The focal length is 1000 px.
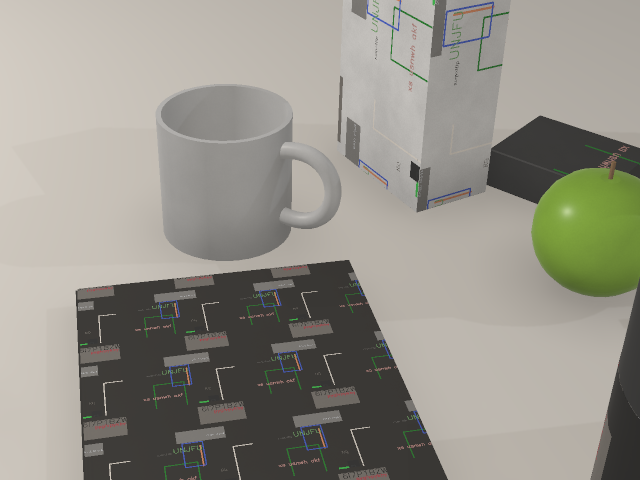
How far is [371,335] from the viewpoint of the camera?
0.52 meters

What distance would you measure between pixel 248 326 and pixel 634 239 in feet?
0.68

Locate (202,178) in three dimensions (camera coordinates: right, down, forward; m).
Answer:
(-0.066, -0.035, 0.563)

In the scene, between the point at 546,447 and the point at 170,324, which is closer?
the point at 546,447

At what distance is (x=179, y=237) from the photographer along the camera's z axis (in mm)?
594

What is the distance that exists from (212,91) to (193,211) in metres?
0.08

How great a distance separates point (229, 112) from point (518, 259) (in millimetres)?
199

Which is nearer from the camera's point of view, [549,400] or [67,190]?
[549,400]

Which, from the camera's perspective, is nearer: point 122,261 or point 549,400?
point 549,400

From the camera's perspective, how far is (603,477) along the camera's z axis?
11.49 inches

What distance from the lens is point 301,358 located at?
499 mm

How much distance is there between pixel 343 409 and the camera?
0.47 m

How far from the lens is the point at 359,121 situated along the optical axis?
674 mm

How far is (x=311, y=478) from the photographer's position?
16.97 inches

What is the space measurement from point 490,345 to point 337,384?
9.6cm

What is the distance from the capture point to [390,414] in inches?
18.35

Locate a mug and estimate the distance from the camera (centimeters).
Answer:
(234, 177), 56.2 centimeters

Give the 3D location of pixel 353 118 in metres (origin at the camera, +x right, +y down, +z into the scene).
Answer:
(0.023, -0.082, 0.680)
